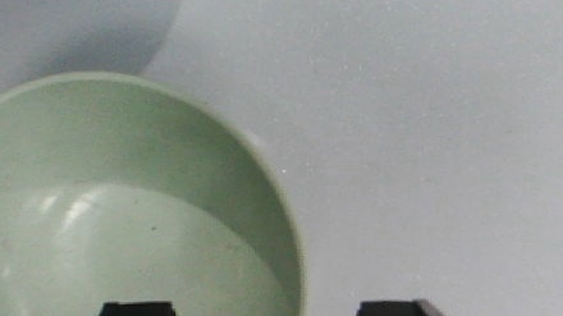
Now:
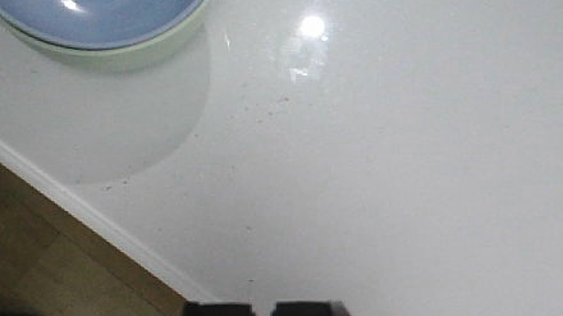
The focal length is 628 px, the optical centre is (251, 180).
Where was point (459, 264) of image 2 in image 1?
out of view
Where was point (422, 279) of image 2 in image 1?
out of view
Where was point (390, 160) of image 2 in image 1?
out of view
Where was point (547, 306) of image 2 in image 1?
out of view
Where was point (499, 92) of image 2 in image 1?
out of view
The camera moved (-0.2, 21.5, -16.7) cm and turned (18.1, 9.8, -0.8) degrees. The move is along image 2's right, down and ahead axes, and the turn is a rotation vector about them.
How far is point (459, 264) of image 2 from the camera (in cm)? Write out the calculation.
Match in image 1: out of view, so can't triangulate
Estimated depth ≈ 34.7 cm
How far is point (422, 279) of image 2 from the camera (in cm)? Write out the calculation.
Match in image 1: out of view, so can't triangulate
Estimated depth ≈ 34.3 cm
